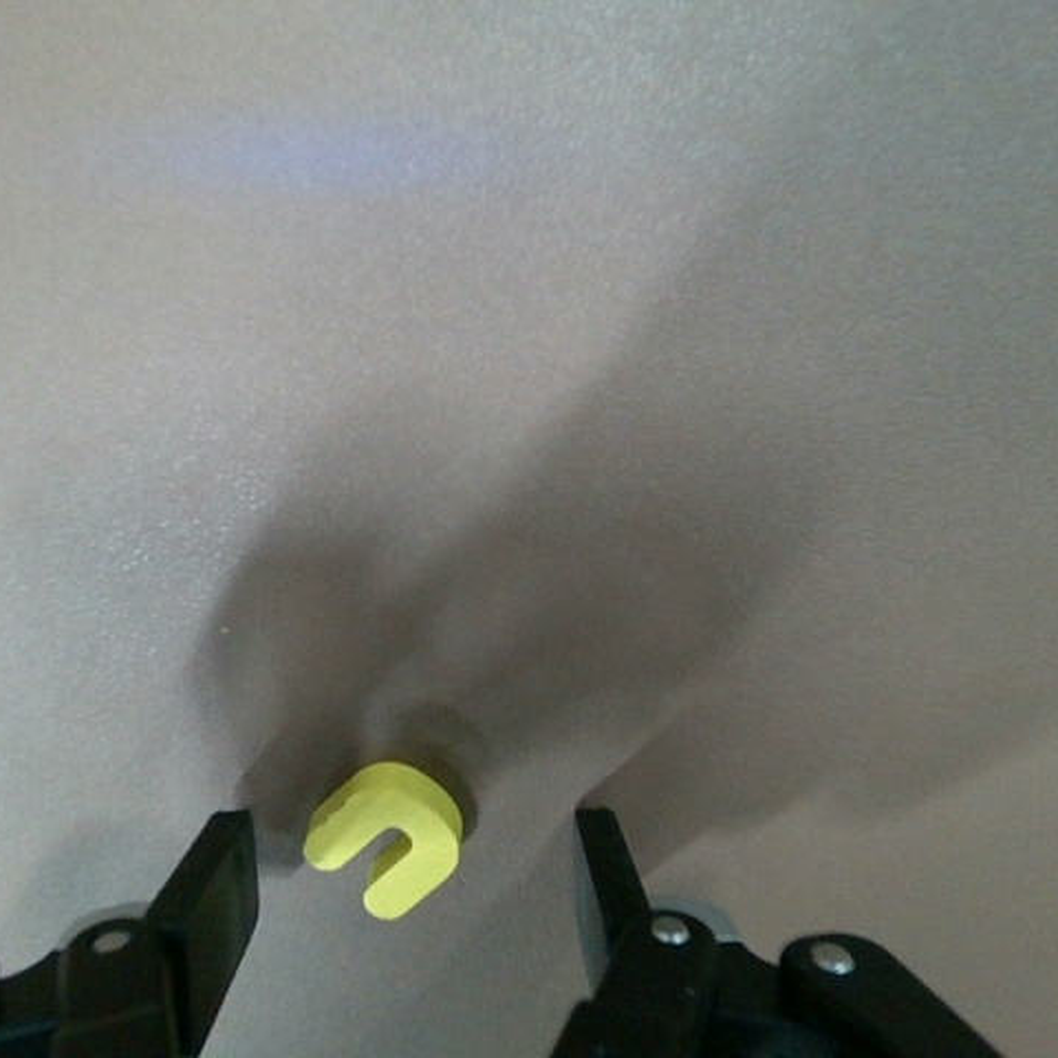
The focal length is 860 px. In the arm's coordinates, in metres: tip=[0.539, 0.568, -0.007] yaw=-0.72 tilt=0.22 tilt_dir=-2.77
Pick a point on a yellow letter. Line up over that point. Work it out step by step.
Yellow letter: pixel (384, 834)
Going straight down, the gripper lands at: (413, 843)
Gap right in the picture ≈ -0.004 m
Gap up in the picture ≈ 0.006 m
Picture right, in the arm's axes = (cos(yaw), sin(yaw)) = (cos(-0.72), sin(-0.72)) = (0.752, -0.659)
Picture up, in the arm's axes = (-sin(yaw), cos(yaw)) = (0.659, 0.752)
Move = gap right × picture right + gap up × picture up = -0.004 × (0.752, -0.659) + 0.006 × (0.659, 0.752) = (0.001, 0.007) m
New position = tip + move = (0.539, 0.568) + (0.001, 0.007) = (0.540, 0.575) m
Length of the move = √(0.001² + 0.007²) = 0.007 m
Lined up before moving (within 0.02 m)? 0.007 < 0.02, so yes
